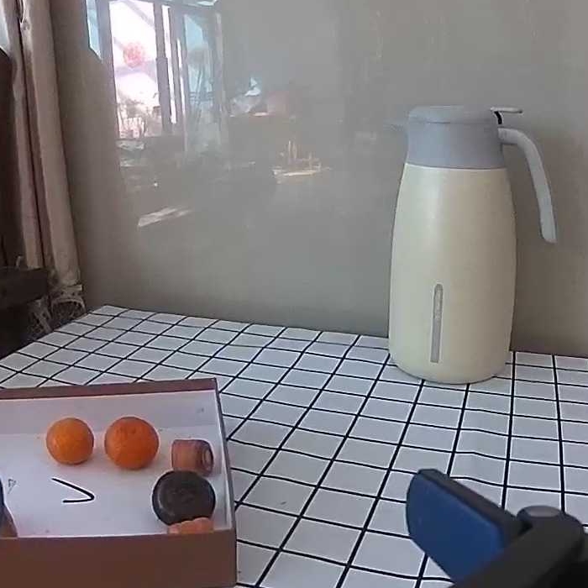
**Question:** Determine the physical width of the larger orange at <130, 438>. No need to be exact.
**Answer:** About 4 cm.

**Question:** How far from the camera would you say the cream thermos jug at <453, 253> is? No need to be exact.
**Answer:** About 56 cm.

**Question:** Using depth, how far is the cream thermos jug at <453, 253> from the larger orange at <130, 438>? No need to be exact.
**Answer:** About 34 cm.

